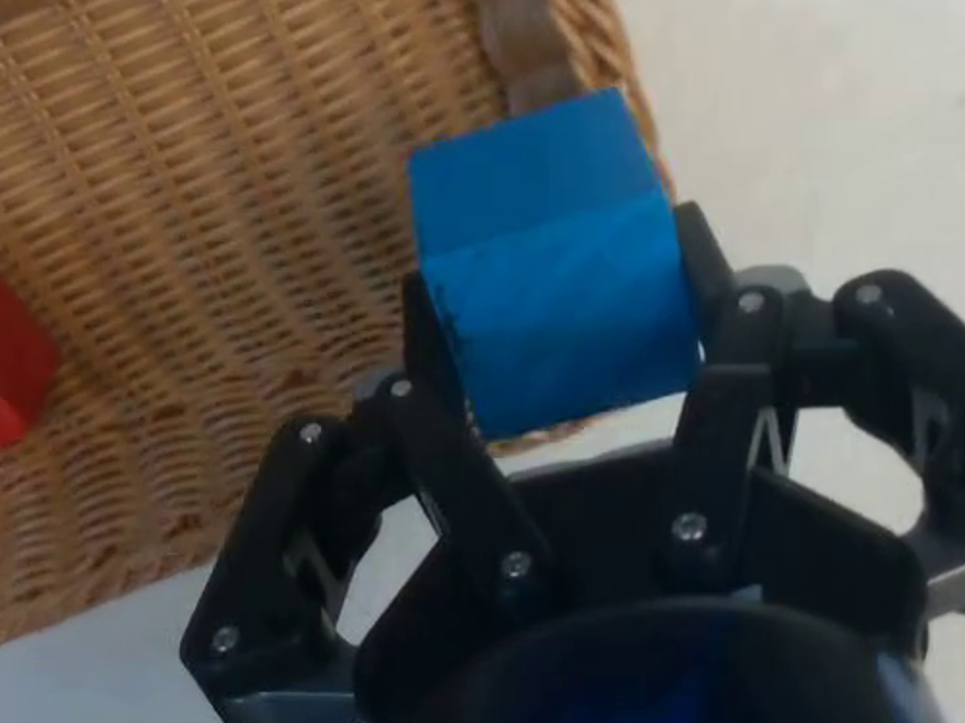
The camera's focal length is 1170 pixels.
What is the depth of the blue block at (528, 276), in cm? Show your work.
Actual size: about 4.3 cm
Endpoints: (434, 306), (674, 230)
Apparent size = sqrt((674 - 434)^2 + (306 - 230)^2) = 252 px
Depth = focal length * actual size / apparent size = 1170 * 4.3 / 252 = 20.0 cm
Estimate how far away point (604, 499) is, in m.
0.152
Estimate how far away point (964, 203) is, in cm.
38.2
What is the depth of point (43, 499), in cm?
39.4
